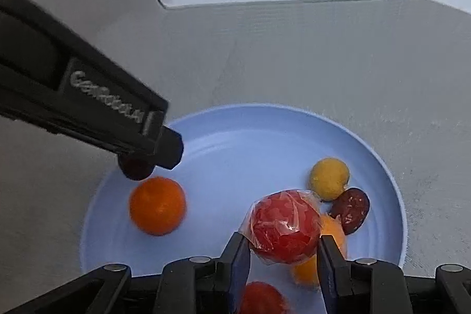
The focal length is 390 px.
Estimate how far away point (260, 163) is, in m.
0.276
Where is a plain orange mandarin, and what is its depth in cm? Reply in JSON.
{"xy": [156, 203], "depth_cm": 23.2}
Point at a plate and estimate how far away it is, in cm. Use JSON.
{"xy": [242, 152], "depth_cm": 28.3}
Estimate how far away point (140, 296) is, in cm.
8.6
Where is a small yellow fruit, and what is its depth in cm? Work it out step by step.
Pixel: (329, 175)
Edges: (315, 164), (343, 190)
Apparent span = sqrt((343 - 315)^2 + (190 - 164)^2) = 38 px
Physical span ≈ 2.5 cm
Distance = focal length * physical span / apparent span = 390 * 2.5 / 38 = 25.7 cm
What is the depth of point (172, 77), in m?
0.368
